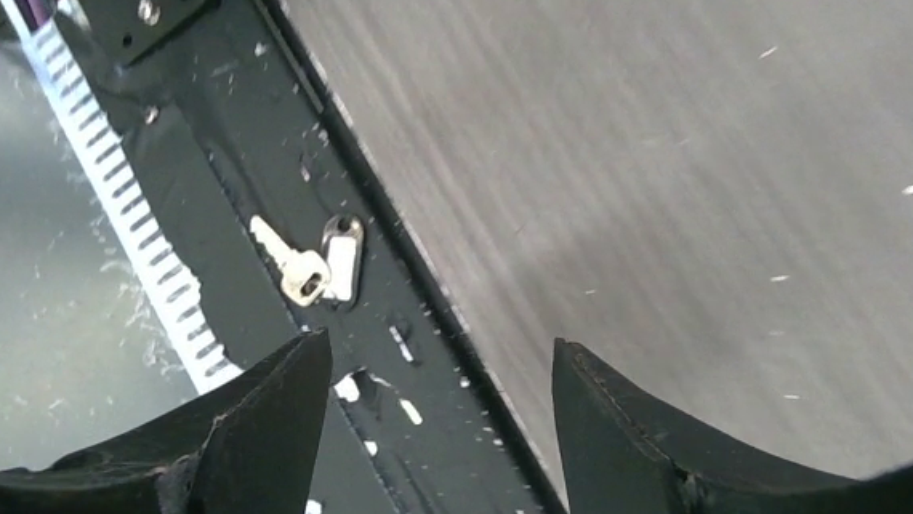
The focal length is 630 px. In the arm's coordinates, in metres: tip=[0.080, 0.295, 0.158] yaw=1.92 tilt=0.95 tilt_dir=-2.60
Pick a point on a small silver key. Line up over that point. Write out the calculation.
Small silver key: pixel (306, 276)
Spot straight below the gripper: (522, 334)
Offset right in the picture ≈ -0.104 m
Offset up in the picture ≈ 0.027 m
Picture right, in the arm's axes = (cos(yaw), sin(yaw)) = (cos(1.92), sin(1.92)) = (-0.342, 0.940)
Picture up, in the arm's axes = (-sin(yaw), cos(yaw)) = (-0.940, -0.342)
Move = offset right × picture right + offset up × picture up = -0.104 × (-0.342, 0.940) + 0.027 × (-0.940, -0.342) = (0.010, -0.107) m
Target = tip + move = (0.080, 0.295) + (0.010, -0.107) = (0.090, 0.188) m
Length of the move = √(0.010² + (-0.107)²) = 0.107 m
Lined up already (within 0.02 m)? 0.107 ≥ 0.02, so no
